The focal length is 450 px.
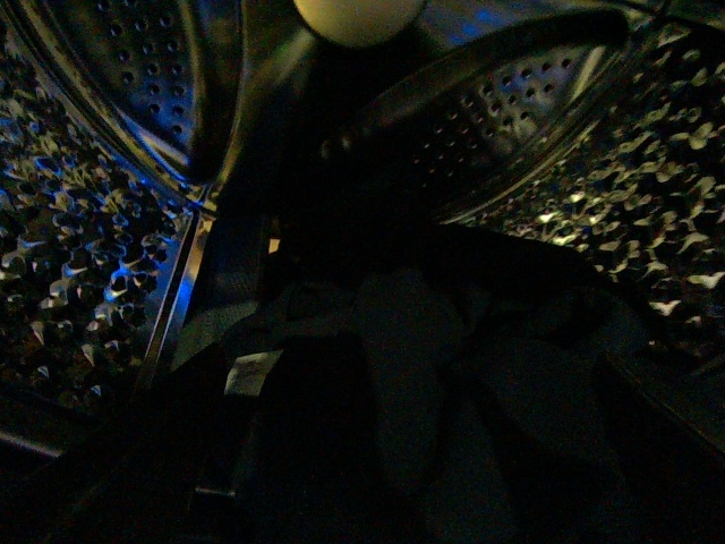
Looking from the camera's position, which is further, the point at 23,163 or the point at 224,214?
the point at 224,214

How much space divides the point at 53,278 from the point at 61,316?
1.04 inches

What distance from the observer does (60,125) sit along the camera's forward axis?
1.109ft

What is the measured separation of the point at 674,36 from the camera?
36.1 cm

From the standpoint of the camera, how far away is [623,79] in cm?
39.7

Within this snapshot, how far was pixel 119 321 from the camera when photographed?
306 millimetres

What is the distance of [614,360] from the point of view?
9.4cm

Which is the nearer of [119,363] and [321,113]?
[119,363]

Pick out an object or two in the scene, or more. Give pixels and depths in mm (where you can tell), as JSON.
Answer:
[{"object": "perforated drum wall", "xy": [68, 283], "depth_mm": 287}, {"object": "clothes", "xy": [420, 385]}, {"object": "white tag", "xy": [250, 371], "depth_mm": 220}]

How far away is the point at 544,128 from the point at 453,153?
0.092m

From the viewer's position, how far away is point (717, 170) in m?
0.319

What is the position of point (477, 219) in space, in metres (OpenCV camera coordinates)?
(0.124, -0.064, 0.486)

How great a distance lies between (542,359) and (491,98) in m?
0.327

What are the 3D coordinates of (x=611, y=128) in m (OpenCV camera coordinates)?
(0.223, -0.134, 0.402)

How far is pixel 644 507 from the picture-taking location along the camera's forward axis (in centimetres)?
8.5

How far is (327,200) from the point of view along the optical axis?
1.477 ft

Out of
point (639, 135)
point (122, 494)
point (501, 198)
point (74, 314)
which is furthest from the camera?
point (501, 198)

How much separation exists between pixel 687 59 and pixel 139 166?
0.465m
